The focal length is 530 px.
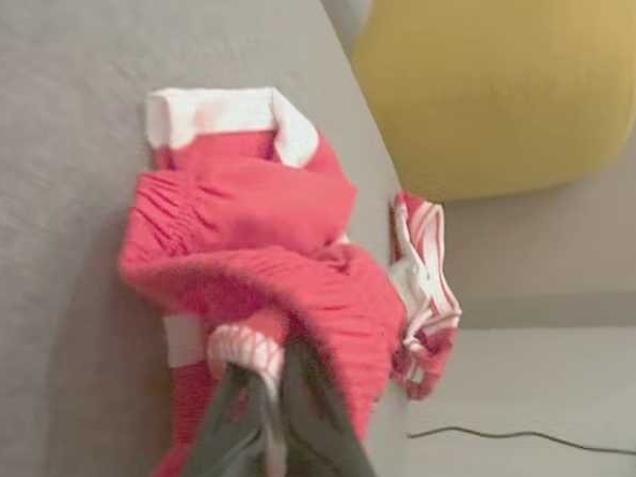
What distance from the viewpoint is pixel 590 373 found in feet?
3.414

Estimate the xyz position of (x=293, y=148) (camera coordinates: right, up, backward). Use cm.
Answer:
(-1.2, 4.3, -26.1)

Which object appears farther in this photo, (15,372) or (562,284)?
(562,284)

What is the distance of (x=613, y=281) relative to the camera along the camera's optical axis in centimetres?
87.9

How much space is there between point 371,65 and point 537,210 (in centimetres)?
39.8

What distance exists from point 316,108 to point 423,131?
0.471 meters

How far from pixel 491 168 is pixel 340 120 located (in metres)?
0.508

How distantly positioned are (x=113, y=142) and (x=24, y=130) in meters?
0.034

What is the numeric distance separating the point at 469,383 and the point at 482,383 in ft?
0.083

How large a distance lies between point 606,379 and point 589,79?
0.607m

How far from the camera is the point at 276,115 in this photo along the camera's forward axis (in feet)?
0.842

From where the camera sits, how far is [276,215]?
20.6cm

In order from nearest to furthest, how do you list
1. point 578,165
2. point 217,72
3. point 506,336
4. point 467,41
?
point 217,72, point 467,41, point 578,165, point 506,336

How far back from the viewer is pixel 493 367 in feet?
3.585

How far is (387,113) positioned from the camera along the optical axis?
0.785 m

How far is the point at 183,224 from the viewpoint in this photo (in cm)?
18.4

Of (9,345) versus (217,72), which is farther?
(217,72)

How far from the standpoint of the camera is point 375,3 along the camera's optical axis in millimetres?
815

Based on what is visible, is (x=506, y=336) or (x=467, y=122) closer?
(x=467, y=122)

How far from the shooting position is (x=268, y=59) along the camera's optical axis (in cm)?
29.2

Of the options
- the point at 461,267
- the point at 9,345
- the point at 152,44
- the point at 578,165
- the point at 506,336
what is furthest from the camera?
the point at 506,336

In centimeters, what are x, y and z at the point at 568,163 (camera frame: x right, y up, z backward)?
(37.8, 11.1, -84.5)

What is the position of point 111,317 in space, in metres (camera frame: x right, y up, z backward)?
(-0.067, -0.025, -0.165)
